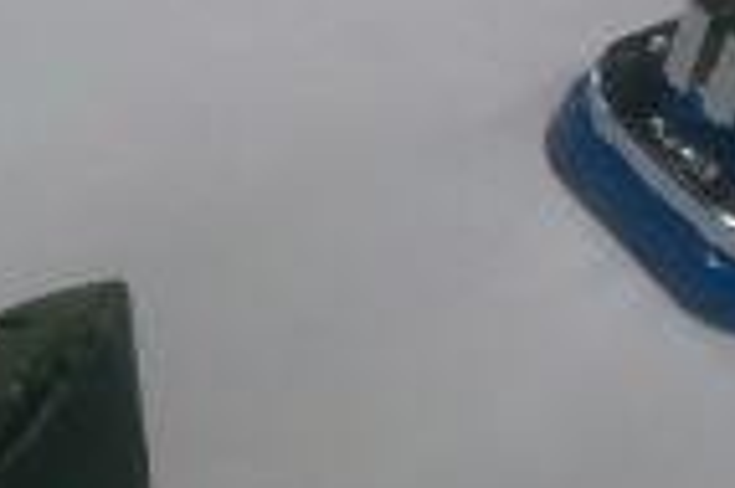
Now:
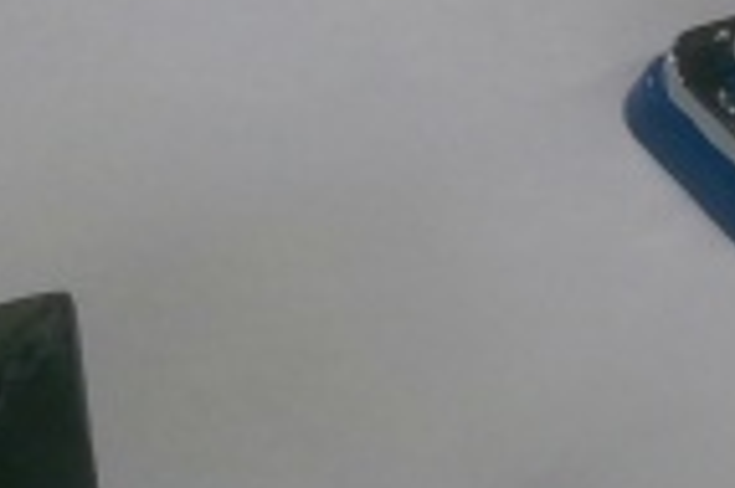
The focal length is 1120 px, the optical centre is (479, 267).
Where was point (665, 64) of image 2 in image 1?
[589, 84]
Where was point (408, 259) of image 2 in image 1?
[272, 361]
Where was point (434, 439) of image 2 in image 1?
out of view
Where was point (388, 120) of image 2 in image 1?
[256, 178]
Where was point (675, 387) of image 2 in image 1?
out of view
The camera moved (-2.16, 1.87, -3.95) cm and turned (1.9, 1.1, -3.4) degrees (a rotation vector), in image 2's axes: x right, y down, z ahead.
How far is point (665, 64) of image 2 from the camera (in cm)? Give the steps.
In image 1: (589, 84)
Lens distortion: small
Corrected for the turn = (589, 84) rotated by (-1.9, -1.1, 3.4) degrees = (576, 128)
Disparity in x = 576 - 665 = -89 px
Pixels from centre = 576 - 479 = 97 px
Depth = (focal length * move right - pixels from centre * move ahead) / disparity = (1120 * (-2.16) - 97 * (-3.95)) / (-89) = (-2419.2 - (-383.15)) / (-89) = -2036.05 / (-89) = 22.9 cm
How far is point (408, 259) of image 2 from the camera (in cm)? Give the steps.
In image 1: (272, 361)
Lens distortion: small
Corrected for the turn = (272, 361) rotated by (-1.9, -1.1, 3.4) degrees = (243, 386)
Disparity in x = 243 - 408 = -165 px
Pixels from centre = 243 - 479 = -236 px
Depth = (focal length * move right - pixels from centre * move ahead) / disparity = (1120 * (-2.16) - (-236) * (-3.95)) / (-165) = (-2419.2 - 932.2) / (-165) = -3351.4 / (-165) = 20.3 cm
